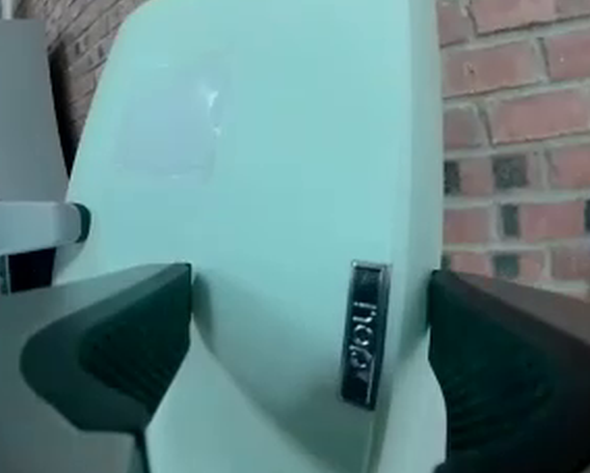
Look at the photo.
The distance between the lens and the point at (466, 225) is fourteen inches.
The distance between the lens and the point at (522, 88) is ten inches.
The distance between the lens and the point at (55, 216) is six inches.
